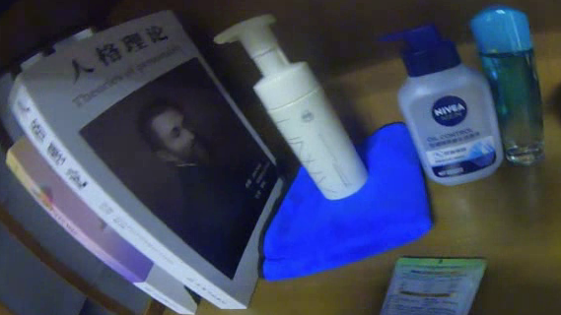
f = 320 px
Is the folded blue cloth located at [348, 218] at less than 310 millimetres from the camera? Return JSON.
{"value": true}

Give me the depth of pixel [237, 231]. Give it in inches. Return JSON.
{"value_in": 10.0}

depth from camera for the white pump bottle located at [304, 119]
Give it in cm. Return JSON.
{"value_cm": 22.6}

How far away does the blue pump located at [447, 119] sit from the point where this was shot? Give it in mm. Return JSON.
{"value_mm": 183}

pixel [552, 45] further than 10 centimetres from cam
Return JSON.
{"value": true}

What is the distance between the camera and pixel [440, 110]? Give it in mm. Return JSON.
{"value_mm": 181}

